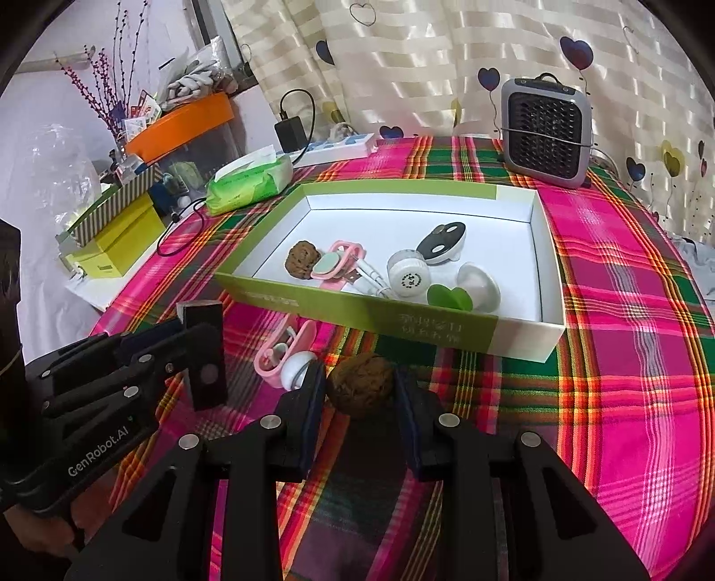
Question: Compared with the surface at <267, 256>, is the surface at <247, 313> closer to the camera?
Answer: Yep

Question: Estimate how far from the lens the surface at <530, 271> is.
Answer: Around 6.9 inches

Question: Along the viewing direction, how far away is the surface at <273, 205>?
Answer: Around 13.6 inches

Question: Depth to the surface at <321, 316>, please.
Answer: Around 7.1 inches

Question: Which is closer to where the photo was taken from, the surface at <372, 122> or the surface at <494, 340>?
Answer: The surface at <494, 340>

